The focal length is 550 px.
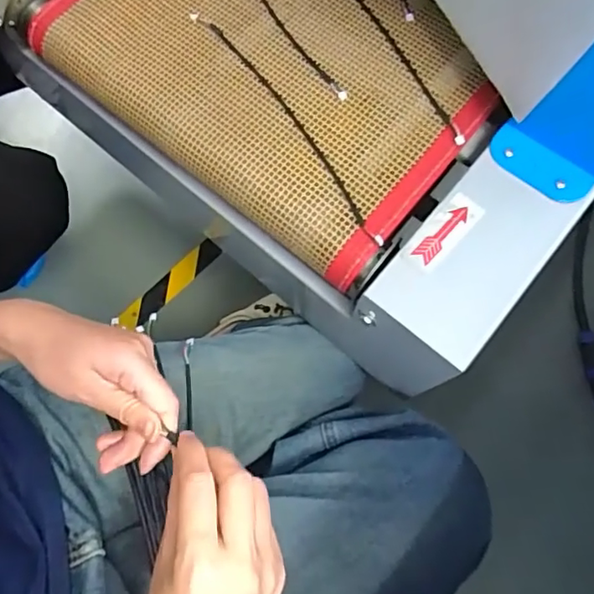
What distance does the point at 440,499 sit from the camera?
47.2 cm

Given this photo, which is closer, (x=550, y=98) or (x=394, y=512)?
(x=550, y=98)

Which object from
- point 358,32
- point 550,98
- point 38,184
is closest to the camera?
point 550,98

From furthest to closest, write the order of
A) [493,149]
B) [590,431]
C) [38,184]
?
[590,431] > [38,184] > [493,149]

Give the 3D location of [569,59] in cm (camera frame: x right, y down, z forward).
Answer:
(17.8, -15.9, 37.0)

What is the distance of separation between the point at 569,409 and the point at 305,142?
82.4 centimetres

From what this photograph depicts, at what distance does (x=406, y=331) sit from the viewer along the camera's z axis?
413 mm

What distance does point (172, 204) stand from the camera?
1.098 meters

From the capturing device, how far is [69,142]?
46.23 inches

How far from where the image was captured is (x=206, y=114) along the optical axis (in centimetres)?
47.7

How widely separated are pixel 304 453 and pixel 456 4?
1.354ft

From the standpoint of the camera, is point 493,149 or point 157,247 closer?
point 493,149

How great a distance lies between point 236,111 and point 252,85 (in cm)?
2.8

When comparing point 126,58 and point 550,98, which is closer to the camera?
point 550,98

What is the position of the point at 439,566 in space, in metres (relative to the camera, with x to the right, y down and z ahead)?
(0.107, 0.205, 0.471)

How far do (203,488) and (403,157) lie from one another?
0.309 m

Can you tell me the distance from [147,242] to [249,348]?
602 millimetres

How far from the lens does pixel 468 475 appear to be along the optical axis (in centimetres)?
49.1

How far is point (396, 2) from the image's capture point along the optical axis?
0.507 m

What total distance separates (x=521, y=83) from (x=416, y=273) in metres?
0.162

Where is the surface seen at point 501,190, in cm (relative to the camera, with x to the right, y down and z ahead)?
(15.7, -8.6, 44.3)

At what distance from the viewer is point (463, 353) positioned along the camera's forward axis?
0.405 m

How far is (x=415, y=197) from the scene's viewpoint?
0.449 meters
